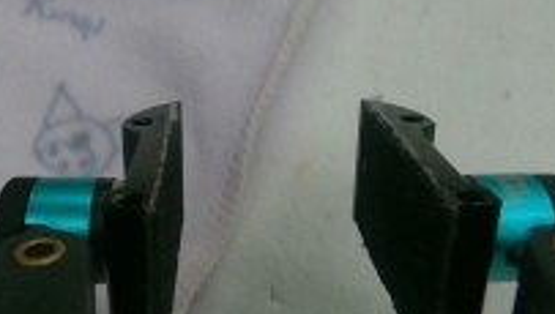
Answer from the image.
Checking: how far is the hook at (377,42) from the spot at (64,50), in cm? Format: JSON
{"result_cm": null}
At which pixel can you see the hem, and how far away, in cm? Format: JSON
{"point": [258, 110], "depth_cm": 15.1}
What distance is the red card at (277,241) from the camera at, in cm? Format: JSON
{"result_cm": null}
